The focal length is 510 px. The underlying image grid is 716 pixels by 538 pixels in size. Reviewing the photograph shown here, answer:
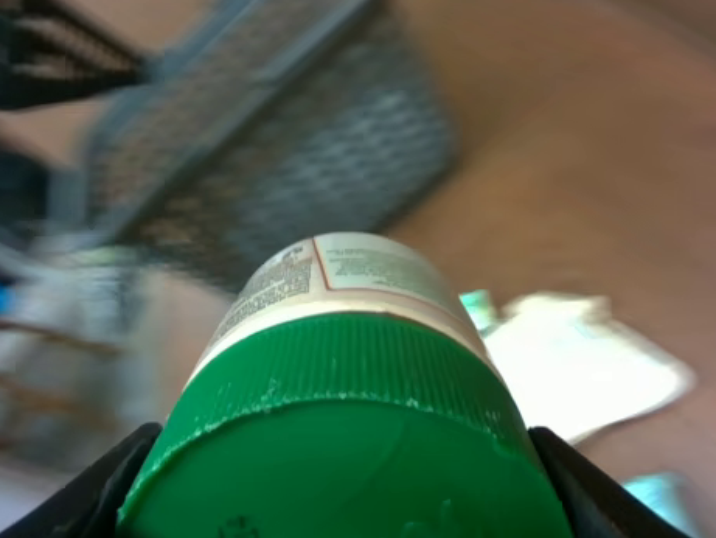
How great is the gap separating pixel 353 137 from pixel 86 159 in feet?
1.182

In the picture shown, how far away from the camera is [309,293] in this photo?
91 millimetres

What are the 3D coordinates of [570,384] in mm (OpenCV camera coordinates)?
(177, 96, 417)

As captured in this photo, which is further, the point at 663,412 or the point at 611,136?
the point at 611,136

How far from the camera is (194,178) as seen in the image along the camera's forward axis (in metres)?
0.483

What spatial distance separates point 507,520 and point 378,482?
0.72 inches

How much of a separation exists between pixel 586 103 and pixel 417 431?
2.096 ft

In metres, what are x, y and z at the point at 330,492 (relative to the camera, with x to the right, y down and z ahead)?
(-0.004, 0.029, 0.065)

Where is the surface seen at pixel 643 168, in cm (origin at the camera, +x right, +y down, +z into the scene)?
(29.6, -10.4, 51.8)

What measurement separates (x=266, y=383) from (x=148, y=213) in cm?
47.1

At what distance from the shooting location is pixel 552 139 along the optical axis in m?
0.601

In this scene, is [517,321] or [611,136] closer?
[517,321]

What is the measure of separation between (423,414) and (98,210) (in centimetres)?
59.9

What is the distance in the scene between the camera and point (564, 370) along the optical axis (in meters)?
0.423

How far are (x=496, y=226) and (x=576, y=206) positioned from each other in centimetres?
8.9

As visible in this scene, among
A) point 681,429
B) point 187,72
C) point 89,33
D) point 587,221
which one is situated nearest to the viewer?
point 89,33

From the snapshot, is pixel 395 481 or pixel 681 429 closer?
pixel 395 481

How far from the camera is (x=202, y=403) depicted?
0.230ft

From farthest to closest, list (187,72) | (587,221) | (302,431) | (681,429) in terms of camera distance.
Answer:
(187,72) > (587,221) > (681,429) > (302,431)

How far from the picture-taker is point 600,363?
41.4cm

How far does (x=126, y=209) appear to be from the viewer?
1.599 feet

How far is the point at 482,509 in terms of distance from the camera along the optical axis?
66 mm

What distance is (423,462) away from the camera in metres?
0.064
